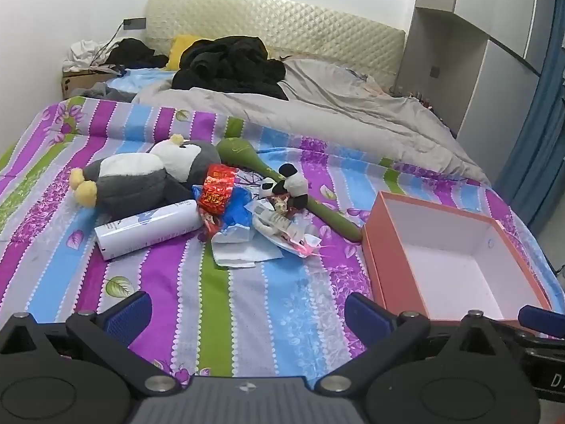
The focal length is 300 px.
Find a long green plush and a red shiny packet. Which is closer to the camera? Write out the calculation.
Long green plush: at (237, 152), depth ≈ 75.8 cm
Red shiny packet: at (219, 179), depth ≈ 57.9 cm
Depths: 57.9 < 75.8
Closer: red shiny packet
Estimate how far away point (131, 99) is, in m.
1.008
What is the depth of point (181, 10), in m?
1.605
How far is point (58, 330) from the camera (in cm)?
7.6
